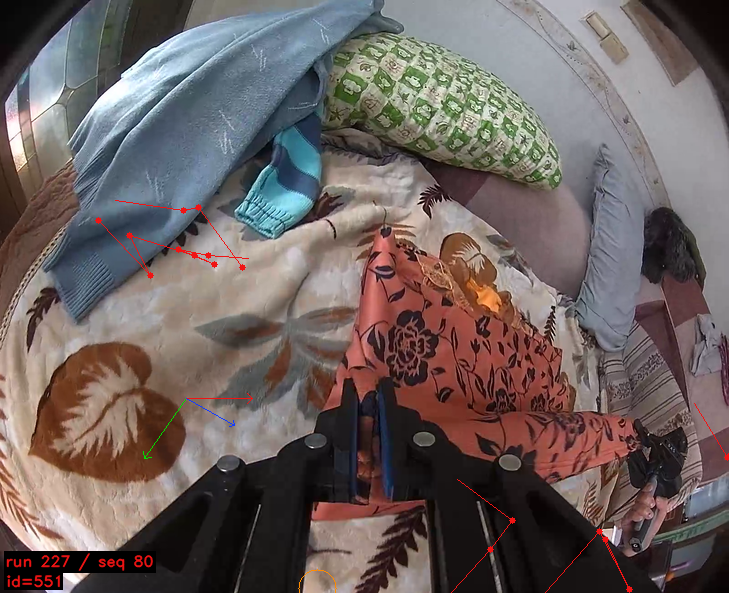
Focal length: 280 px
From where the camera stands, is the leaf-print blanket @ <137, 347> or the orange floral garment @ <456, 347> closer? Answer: The leaf-print blanket.
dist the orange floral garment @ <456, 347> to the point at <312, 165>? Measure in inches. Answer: 11.4 inches.
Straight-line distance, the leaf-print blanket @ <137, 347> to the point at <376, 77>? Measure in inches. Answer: 16.7 inches.
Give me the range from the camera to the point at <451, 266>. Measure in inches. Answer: 15.9 inches.
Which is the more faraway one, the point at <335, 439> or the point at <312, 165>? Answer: The point at <312, 165>.
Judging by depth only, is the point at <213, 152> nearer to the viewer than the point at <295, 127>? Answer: Yes.
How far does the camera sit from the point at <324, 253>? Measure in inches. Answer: 11.8 inches.
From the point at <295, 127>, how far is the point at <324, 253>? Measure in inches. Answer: 6.7 inches.
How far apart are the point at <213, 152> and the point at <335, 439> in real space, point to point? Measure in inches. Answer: 11.8 inches.
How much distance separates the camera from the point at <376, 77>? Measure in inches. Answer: 11.4 inches.
